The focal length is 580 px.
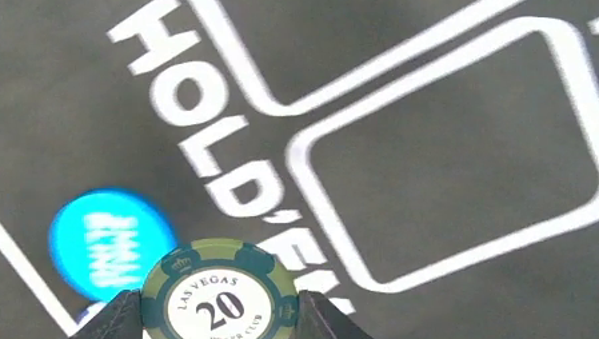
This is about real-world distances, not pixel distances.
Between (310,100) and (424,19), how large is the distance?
0.143 feet

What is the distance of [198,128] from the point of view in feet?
0.682

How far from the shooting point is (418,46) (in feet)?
0.638

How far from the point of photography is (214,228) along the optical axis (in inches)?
8.71

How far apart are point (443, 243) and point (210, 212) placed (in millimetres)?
87

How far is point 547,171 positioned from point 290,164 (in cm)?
8.7

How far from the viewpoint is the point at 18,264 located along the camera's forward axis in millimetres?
233

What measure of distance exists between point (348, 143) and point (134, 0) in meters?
0.087

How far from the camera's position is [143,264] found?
0.730 feet

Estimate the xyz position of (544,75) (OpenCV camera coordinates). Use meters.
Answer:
(0.076, -0.029, 0.196)

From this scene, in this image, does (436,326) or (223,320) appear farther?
(436,326)

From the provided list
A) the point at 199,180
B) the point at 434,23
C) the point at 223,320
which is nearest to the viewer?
the point at 223,320

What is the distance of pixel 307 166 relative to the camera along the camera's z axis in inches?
8.28

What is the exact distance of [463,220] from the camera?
21.4 cm

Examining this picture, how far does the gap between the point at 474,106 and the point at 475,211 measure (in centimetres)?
3.8

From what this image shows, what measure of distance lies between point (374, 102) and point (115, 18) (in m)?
0.092

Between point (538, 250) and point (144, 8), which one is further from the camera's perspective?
point (538, 250)

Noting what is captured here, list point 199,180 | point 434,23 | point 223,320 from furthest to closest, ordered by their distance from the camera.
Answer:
point 199,180 → point 434,23 → point 223,320

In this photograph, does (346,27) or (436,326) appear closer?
(346,27)

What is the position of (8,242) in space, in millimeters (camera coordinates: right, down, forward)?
(-123, 30, 229)

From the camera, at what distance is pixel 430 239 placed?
0.217 m

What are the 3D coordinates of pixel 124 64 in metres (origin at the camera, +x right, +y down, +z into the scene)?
(-0.062, -0.037, 0.201)

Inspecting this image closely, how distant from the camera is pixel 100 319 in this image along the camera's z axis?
11.9 cm
